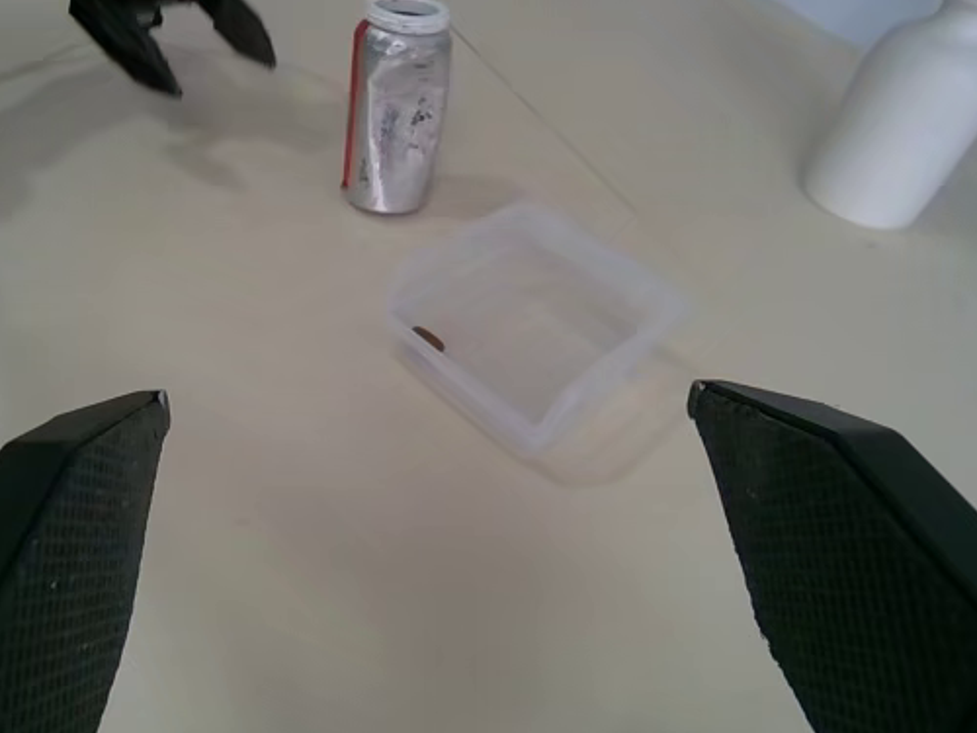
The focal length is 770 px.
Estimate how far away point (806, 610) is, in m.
0.08
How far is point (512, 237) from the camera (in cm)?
45.2
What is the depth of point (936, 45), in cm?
45.5
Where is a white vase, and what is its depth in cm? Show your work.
Pixel: (931, 83)
Endpoints: (859, 67), (972, 142)
Size in pixels = √((972 - 859)² + (142 - 67)²) = 136 px
Real size ≈ 8.1 cm
Distance from the camera = focal length × real size / size in pixels = 770 × 8.1 / 136 = 45.9 cm
